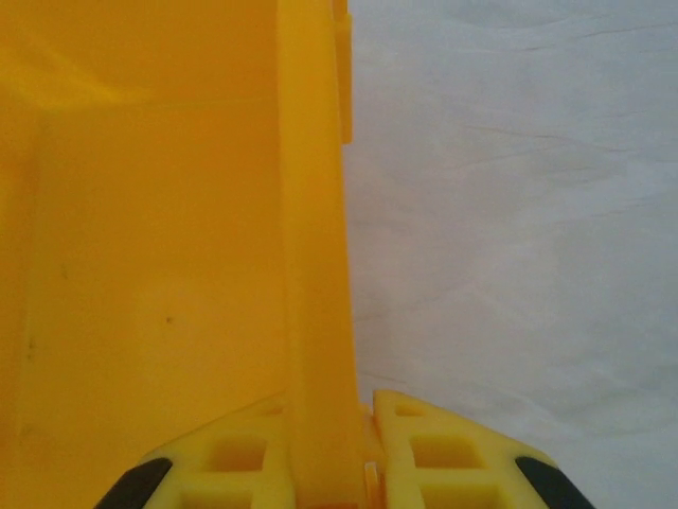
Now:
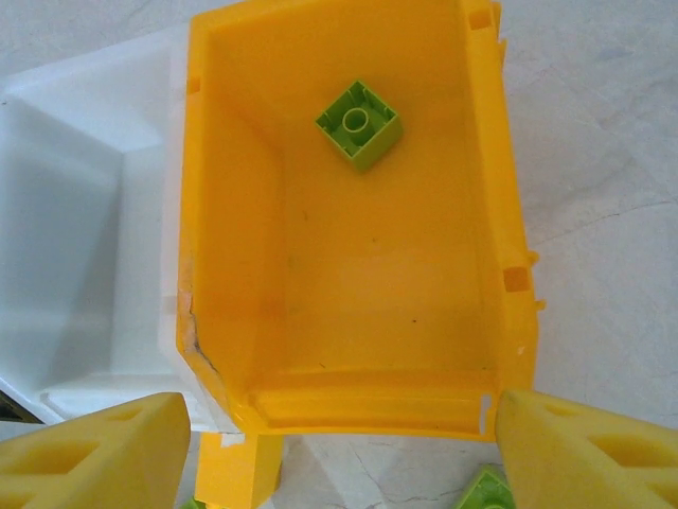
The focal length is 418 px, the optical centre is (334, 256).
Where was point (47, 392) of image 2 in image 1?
out of view
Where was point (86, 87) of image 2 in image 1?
out of view
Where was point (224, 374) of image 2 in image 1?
out of view
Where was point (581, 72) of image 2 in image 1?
out of view
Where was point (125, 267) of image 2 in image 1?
out of view
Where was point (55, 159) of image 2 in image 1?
out of view
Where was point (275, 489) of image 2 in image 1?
out of view
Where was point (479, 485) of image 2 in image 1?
out of view
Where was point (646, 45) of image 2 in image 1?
out of view
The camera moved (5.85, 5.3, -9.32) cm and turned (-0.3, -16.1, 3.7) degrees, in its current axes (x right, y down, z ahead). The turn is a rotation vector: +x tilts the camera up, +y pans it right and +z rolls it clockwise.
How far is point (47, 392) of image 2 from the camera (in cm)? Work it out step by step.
Same point in image 1: out of view, so can't triangulate
Depth by eye ≈ 21.5 cm
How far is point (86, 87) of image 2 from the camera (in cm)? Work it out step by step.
Same point in image 1: out of view, so can't triangulate
Depth by eye ≈ 20.7 cm
